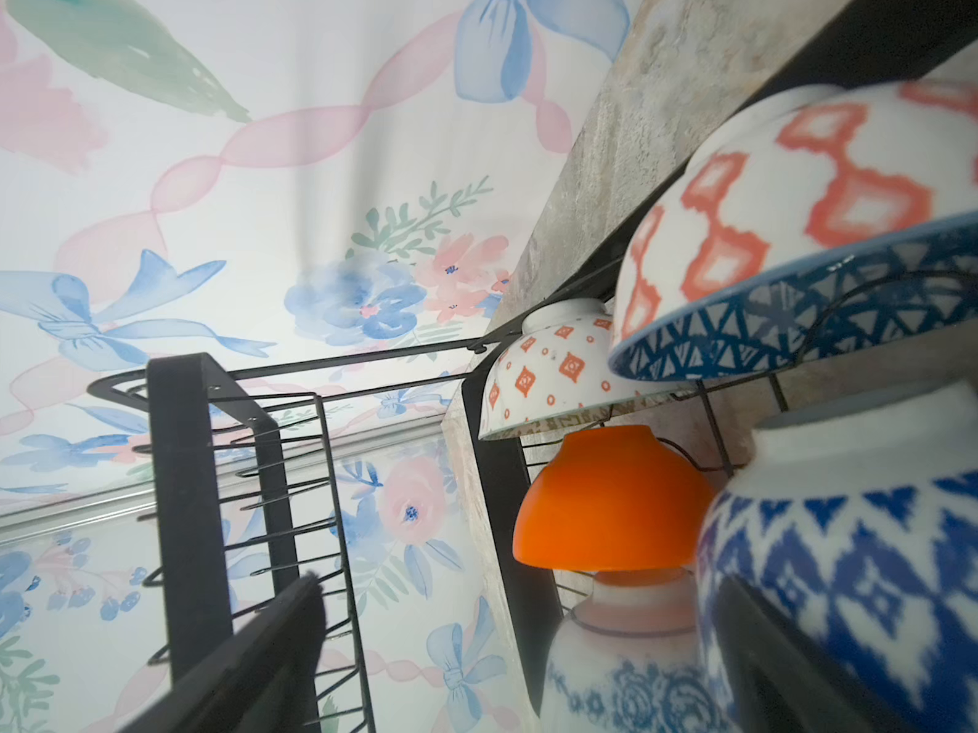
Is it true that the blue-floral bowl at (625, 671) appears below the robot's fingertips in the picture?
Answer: Yes
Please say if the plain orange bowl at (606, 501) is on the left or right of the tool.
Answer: right
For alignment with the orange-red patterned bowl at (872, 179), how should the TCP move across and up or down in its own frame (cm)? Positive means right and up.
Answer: 6.4, 8.2
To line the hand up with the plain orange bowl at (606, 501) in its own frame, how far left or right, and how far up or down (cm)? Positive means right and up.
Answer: 4.0, -4.5
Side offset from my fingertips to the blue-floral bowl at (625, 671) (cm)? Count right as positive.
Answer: 4.6
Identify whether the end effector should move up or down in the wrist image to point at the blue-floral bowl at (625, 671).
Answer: down
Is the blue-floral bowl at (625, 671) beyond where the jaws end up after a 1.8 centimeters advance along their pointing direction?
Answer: Yes
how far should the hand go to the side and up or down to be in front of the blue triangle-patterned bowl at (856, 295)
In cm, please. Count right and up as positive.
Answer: 12.3, 4.2
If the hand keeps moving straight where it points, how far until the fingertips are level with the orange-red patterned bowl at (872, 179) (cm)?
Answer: 1.7
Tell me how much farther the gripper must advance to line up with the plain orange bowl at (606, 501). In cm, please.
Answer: 7.5
